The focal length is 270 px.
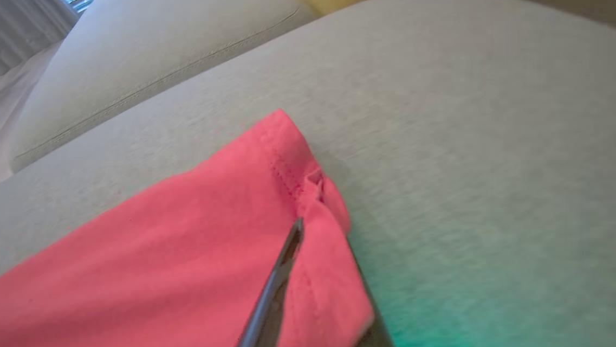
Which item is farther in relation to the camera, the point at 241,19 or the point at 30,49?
the point at 30,49

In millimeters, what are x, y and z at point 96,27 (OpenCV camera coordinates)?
(-449, -310, 589)

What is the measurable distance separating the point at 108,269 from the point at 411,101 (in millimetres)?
173

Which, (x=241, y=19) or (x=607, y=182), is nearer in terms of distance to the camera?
(x=607, y=182)

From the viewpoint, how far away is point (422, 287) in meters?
0.089

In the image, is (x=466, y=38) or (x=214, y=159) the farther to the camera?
(x=466, y=38)

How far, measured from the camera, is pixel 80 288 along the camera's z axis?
0.109 metres

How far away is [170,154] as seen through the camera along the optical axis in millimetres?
174

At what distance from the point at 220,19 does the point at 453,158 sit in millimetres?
433

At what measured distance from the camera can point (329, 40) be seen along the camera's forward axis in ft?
0.791

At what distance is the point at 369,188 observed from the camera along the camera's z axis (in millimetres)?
121

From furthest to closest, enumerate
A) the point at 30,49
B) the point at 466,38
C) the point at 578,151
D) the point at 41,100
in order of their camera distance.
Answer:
the point at 30,49 > the point at 41,100 > the point at 466,38 > the point at 578,151

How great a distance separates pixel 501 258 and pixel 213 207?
0.378 ft

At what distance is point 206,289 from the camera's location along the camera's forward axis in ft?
0.322

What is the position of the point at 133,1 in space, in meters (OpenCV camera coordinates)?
(-0.405, -0.397, 0.651)

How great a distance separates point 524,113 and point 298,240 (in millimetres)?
130

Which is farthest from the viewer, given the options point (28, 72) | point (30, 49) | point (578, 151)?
point (30, 49)

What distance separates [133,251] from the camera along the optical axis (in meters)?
0.116

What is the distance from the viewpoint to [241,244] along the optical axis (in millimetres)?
108

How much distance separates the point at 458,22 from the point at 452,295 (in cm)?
21.2

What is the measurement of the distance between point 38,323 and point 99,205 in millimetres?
71

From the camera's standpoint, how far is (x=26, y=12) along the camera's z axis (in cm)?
249.6

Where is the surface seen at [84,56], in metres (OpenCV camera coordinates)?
(-0.385, -0.202, 0.475)
